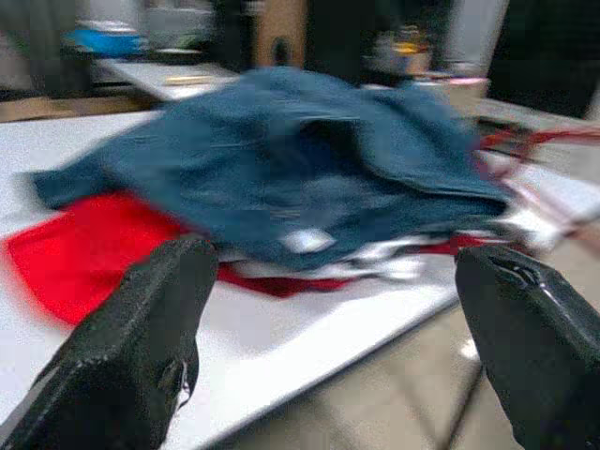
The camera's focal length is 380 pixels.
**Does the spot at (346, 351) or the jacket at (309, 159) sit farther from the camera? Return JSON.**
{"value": "jacket at (309, 159)"}

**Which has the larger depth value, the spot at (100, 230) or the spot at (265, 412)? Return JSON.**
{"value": "spot at (100, 230)"}

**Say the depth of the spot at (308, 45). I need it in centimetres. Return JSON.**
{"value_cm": 93.1}

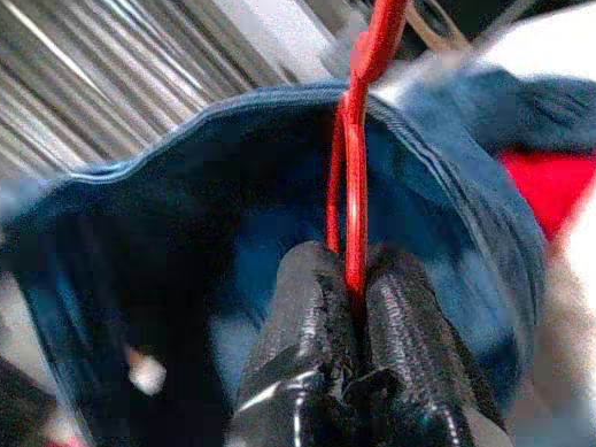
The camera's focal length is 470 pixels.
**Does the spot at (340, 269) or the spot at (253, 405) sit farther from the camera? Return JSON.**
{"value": "spot at (340, 269)"}

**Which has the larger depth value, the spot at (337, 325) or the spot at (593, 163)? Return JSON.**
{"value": "spot at (593, 163)"}

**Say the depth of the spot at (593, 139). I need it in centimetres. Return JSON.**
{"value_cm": 25.8}

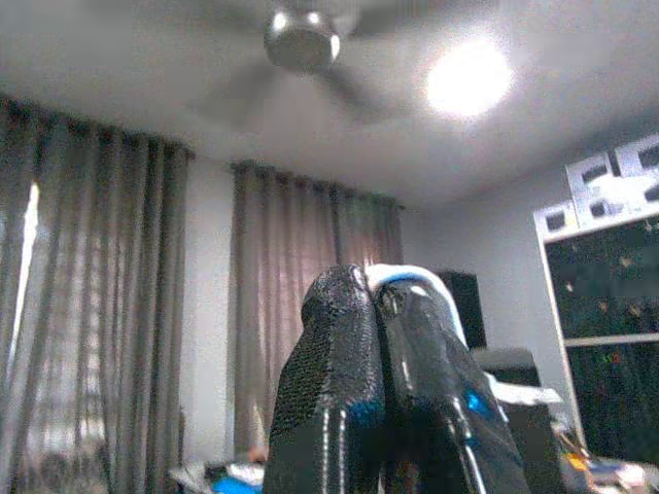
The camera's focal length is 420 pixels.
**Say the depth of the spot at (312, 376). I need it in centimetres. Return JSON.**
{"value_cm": 6.2}

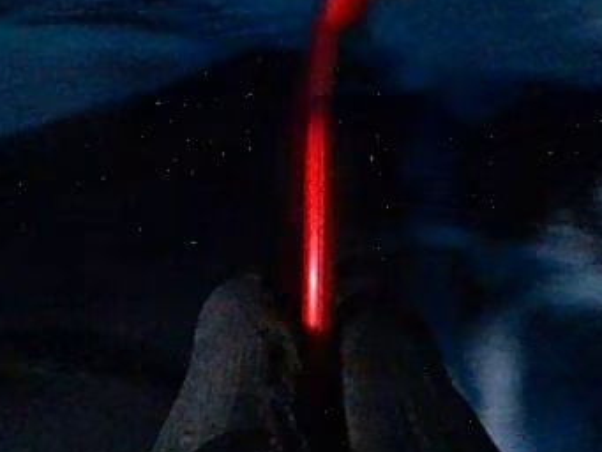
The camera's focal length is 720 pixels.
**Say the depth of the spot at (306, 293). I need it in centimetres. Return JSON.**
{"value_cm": 8.4}

